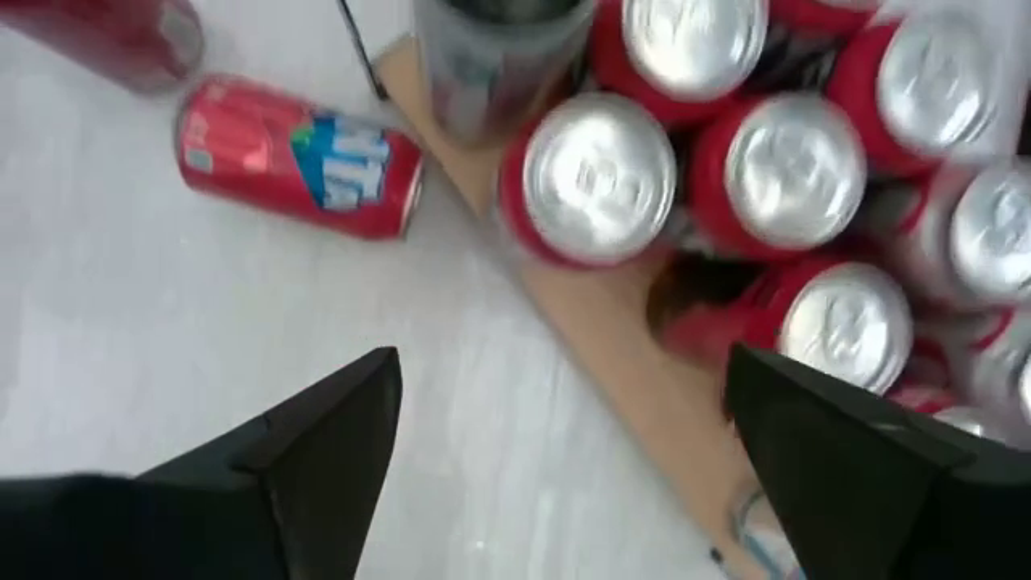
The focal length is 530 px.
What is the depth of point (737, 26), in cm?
18.4
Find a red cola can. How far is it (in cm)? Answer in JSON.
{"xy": [277, 153], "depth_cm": 26.3}
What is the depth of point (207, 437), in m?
0.330
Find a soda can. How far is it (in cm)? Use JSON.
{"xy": [943, 226], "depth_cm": 21.1}
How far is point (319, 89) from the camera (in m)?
0.327
